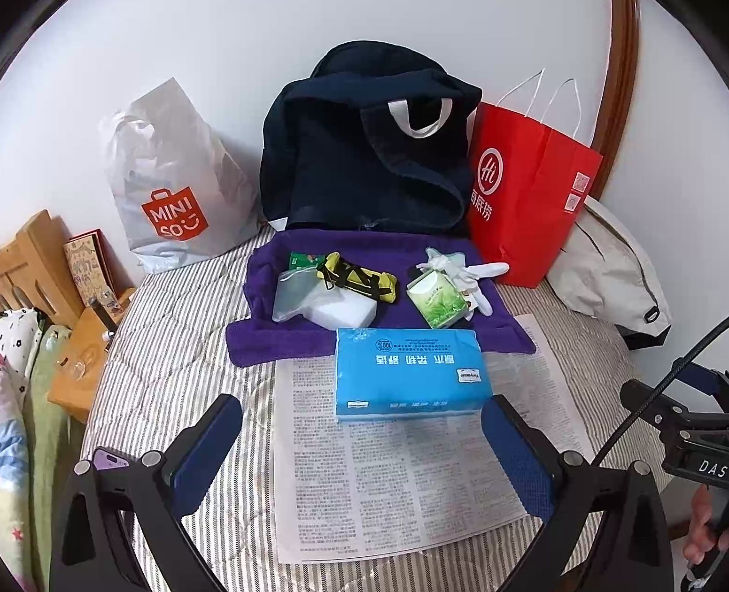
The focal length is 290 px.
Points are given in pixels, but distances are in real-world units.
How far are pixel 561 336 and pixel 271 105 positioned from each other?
644 millimetres

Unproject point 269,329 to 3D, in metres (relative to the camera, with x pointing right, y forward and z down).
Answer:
(-0.109, 0.319, 0.038)

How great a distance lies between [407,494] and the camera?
226 millimetres

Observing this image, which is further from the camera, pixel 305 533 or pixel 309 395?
pixel 309 395

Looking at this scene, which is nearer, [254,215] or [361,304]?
[361,304]

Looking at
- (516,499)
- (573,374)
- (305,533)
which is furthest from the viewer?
(573,374)

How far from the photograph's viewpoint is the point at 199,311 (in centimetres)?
37.4

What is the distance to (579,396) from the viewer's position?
31.2cm

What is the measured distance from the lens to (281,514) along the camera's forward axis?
0.201 meters

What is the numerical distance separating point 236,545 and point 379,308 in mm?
338

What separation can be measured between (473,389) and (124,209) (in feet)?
1.736

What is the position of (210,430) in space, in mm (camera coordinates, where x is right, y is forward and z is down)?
(-51, 77, 43)

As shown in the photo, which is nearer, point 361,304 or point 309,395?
point 309,395

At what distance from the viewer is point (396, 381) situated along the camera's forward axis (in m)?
0.256

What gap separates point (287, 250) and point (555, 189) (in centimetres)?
42.4

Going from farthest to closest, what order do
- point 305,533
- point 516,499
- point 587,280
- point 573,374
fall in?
point 587,280
point 573,374
point 516,499
point 305,533

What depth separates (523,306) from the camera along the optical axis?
0.431 m

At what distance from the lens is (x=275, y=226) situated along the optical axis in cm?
47.9

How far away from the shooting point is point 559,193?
333 millimetres

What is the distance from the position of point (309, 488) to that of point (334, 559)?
3.01 inches

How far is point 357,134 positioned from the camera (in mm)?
433

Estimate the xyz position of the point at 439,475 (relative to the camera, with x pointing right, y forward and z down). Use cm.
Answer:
(7.6, 24.1, 17.8)

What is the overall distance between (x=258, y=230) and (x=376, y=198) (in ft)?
0.745
